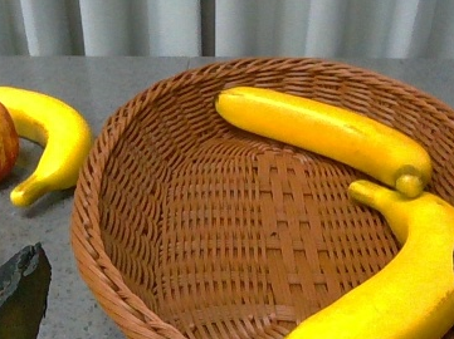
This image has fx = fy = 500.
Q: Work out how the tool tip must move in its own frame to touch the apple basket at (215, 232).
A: 0.5 cm right, 14.5 cm down, 18.1 cm forward
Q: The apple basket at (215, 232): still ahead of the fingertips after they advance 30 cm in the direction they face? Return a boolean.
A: False
